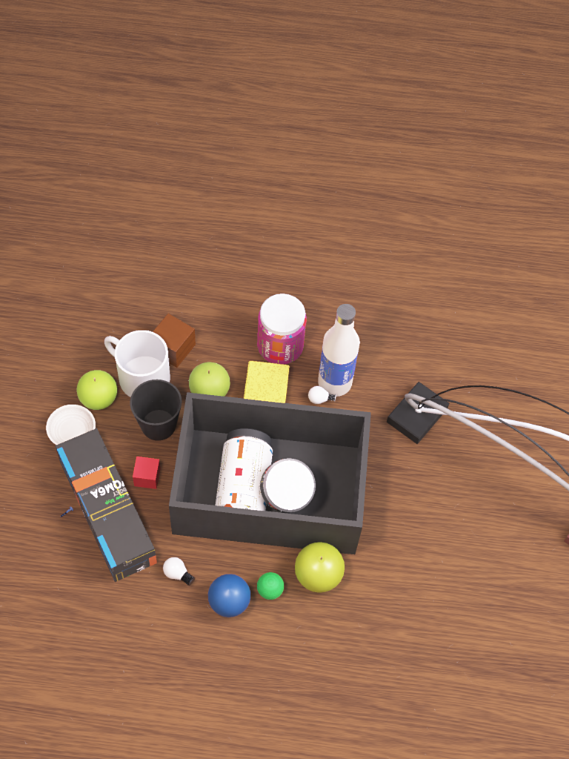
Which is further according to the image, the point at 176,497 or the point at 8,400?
the point at 8,400

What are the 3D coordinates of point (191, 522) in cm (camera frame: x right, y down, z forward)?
(-14.7, 22.6, 188.6)

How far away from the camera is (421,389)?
6.760 ft

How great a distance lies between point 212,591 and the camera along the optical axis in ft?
6.049

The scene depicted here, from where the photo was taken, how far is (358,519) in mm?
1839

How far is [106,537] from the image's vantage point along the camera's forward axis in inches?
73.37

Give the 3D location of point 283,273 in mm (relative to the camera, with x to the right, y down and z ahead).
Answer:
(-2, -196, 2195)

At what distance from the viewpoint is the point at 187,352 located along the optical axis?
6.872ft

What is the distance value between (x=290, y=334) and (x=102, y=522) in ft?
1.463

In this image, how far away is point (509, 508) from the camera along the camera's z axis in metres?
1.989

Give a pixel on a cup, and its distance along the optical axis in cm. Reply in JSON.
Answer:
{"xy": [156, 408], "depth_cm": 204.2}

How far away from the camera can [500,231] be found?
2260mm

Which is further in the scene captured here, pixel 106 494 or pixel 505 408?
pixel 505 408

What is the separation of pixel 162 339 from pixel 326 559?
469mm

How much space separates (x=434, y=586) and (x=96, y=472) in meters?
0.574

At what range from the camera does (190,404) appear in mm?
1923

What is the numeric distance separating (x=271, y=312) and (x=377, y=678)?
24.59 inches

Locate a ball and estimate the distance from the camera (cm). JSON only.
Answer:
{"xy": [270, 585], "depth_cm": 186.4}
